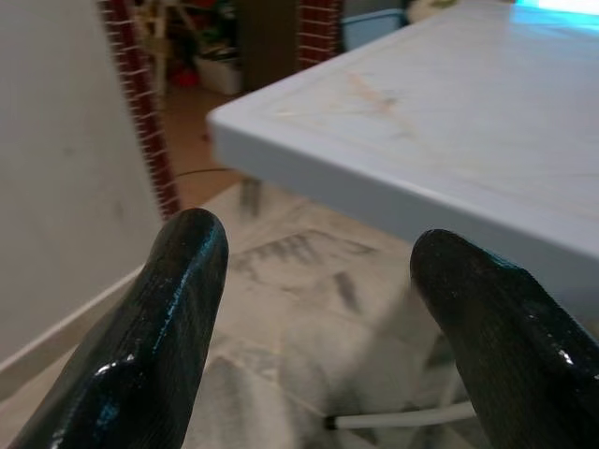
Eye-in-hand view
**How far from the camera would you say the spot at pixel (380, 77) is?**
40 cm

**Looking at this photo, what's the depth of the spot at pixel (365, 359)?**
91 cm

**Give a pixel on a thin white table leg, and its distance along the optical axis in centimeters. It may not be in the frame, in which case answer "null".**
(401, 419), 76 cm

